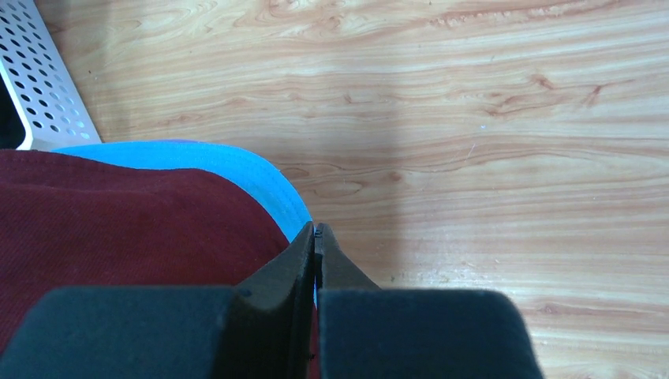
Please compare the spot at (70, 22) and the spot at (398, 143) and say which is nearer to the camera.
the spot at (398, 143)

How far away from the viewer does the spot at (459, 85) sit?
11.4 inches

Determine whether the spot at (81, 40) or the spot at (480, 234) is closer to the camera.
the spot at (480, 234)

